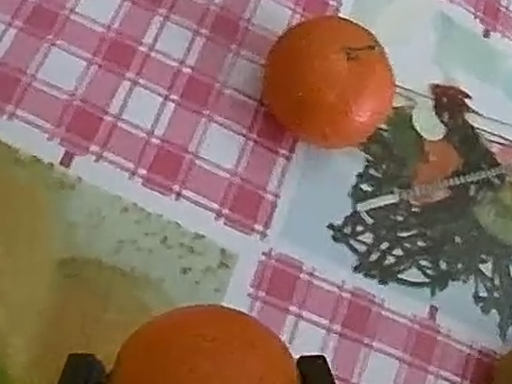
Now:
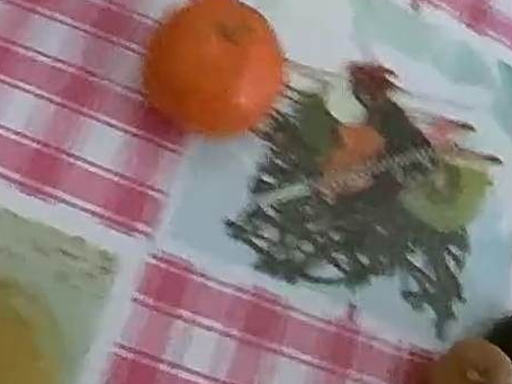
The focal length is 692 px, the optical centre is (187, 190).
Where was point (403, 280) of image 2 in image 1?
[475, 287]
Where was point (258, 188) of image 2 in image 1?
[357, 196]
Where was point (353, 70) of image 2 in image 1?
[437, 91]
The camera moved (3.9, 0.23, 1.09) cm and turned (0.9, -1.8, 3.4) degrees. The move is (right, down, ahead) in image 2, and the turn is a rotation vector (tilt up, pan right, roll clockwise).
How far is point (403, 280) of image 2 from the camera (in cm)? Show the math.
Same point in image 1: (475, 287)
Lens distortion: too large to triangulate
Depth by eye ≈ 20.1 cm
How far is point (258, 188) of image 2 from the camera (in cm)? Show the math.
Same point in image 1: (357, 196)
Lens distortion: small
Corrected for the turn = (357, 196) rotated by (-0.9, 1.8, -3.4) degrees = (381, 196)
Parallax in x = 381 − 258 = 123 px
Pixels from centre = 381 − 187 = 194 px
Depth = (focal length × move right − pixels from centre × move ahead) / parallax = (692 × 3.9 − 194 × 1.09) / 123 = (2698.8 − 211.46) / 123 = 2487.34 / 123 = 20.2 cm
